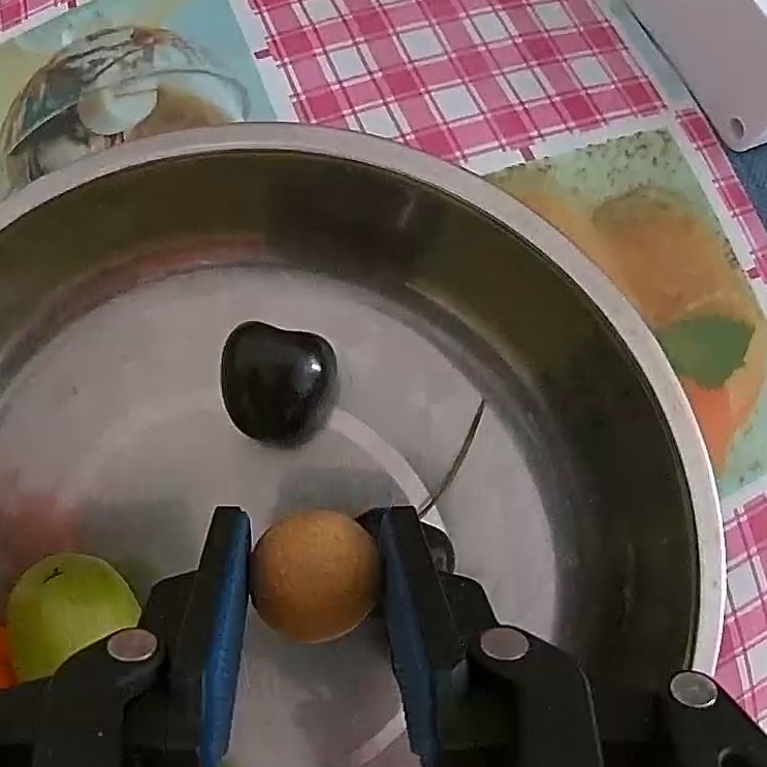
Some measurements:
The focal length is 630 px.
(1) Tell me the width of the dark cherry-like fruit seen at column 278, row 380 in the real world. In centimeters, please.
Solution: 2.9 cm
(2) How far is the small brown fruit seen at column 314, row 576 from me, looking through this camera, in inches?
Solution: 4.3 in
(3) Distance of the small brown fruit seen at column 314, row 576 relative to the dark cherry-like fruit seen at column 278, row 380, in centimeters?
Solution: 5.3 cm
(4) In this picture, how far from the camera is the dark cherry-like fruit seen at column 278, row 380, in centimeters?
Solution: 14.8 cm
